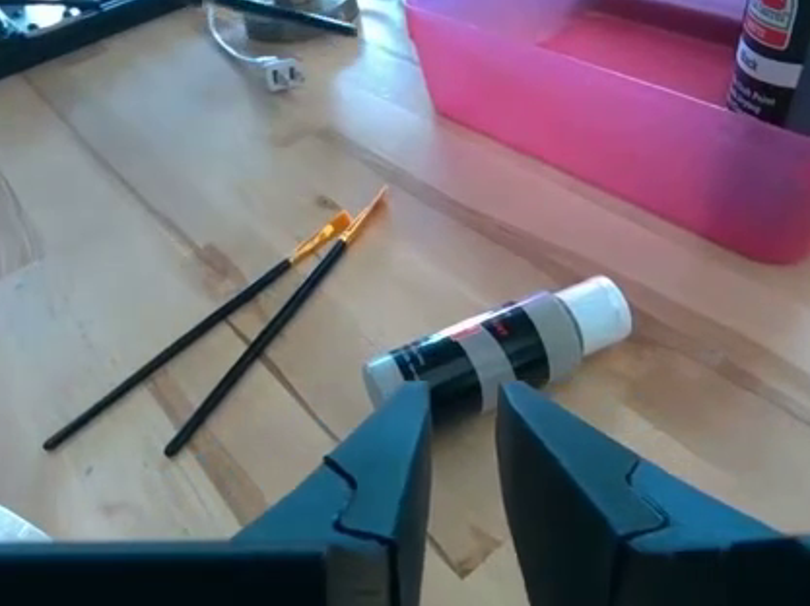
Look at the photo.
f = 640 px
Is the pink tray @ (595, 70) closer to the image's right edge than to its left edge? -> yes
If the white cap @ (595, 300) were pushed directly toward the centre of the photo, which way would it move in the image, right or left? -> left
